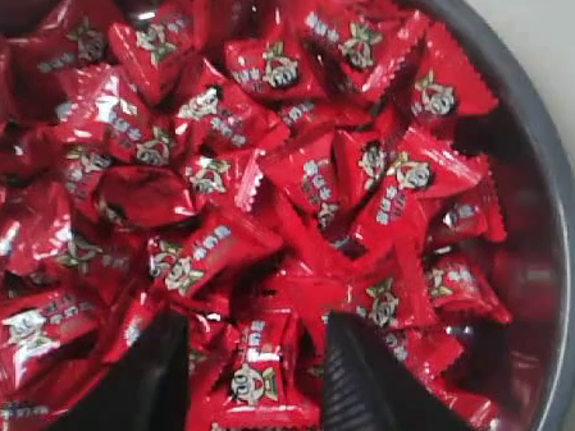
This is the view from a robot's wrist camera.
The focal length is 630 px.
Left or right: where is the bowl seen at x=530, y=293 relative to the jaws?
Right.
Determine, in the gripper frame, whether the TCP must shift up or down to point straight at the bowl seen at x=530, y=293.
Down.
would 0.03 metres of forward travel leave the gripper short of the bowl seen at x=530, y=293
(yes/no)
Yes.
